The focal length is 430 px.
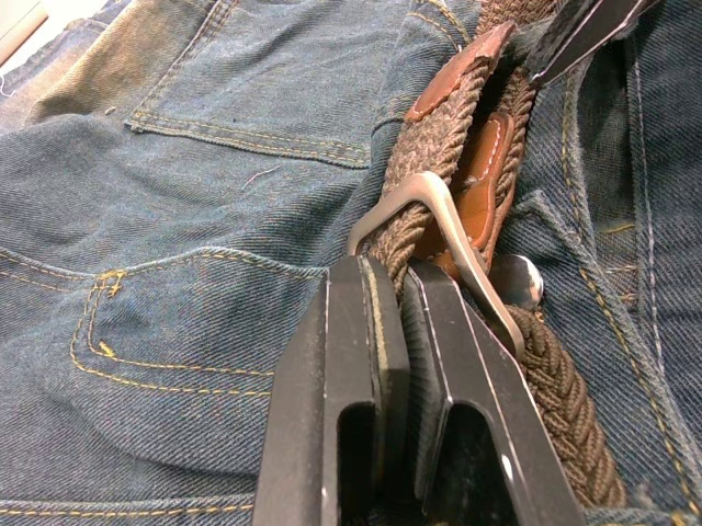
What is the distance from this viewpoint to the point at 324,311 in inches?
2.74

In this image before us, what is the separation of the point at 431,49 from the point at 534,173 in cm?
6.4

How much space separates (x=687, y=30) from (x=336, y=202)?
11.3cm

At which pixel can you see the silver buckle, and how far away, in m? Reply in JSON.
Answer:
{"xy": [432, 207], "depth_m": 0.085}

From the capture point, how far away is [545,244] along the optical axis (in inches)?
4.07

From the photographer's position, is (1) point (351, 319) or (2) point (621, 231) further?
(2) point (621, 231)

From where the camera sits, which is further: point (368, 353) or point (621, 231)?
point (621, 231)

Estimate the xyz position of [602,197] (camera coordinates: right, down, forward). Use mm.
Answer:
(69, -16, 115)

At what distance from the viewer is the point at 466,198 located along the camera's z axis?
0.318 feet

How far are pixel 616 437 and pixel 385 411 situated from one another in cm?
5.2

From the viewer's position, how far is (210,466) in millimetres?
95

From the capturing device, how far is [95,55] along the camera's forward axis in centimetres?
27.7

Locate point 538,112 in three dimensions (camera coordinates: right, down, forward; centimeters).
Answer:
(5.2, -4.0, 11.7)

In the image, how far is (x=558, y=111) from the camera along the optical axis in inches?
4.56

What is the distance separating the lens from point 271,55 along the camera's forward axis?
258mm

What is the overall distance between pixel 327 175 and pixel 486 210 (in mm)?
88

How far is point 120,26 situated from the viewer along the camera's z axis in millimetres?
277
